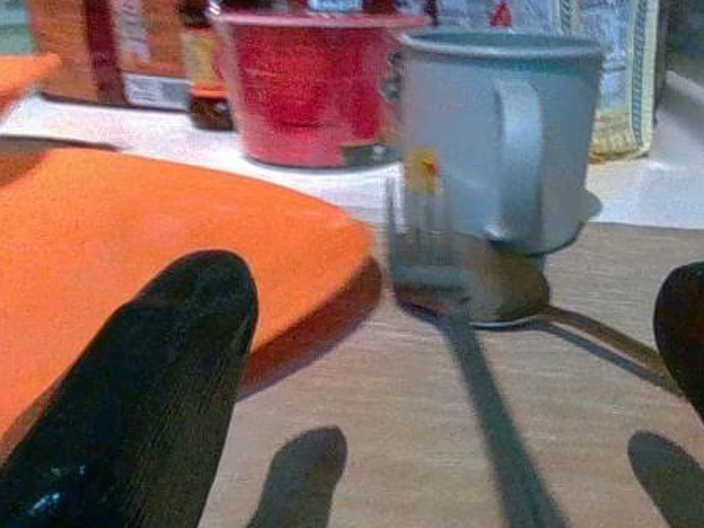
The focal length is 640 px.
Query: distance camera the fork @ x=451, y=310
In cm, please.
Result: About 19.2 centimetres from the camera.
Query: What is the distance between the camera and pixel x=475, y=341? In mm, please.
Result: 182 millimetres, roughly.
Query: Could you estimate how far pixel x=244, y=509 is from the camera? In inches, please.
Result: It's roughly 5.1 inches from the lens.
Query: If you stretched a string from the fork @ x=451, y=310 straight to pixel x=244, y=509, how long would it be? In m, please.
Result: It comes to 0.088 metres.
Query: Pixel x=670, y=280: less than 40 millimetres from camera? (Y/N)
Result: N.
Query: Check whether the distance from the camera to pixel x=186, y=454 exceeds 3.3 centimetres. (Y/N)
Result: Y.
